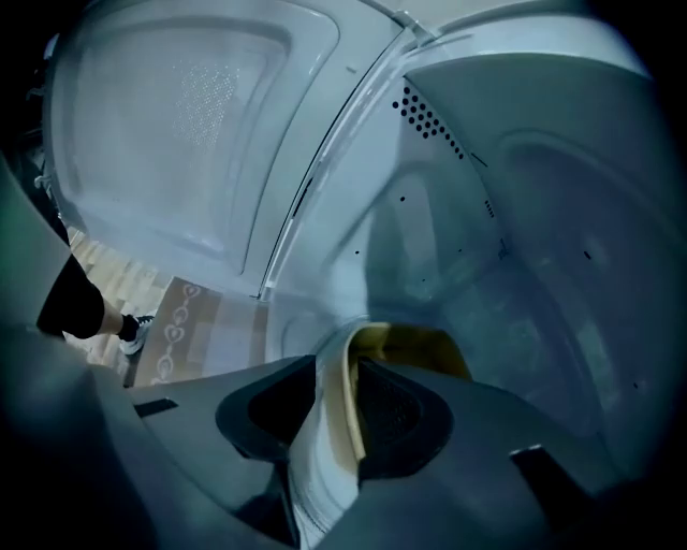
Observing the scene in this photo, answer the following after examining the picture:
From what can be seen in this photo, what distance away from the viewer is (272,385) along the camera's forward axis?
0.057 m

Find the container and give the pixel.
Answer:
[413,347]
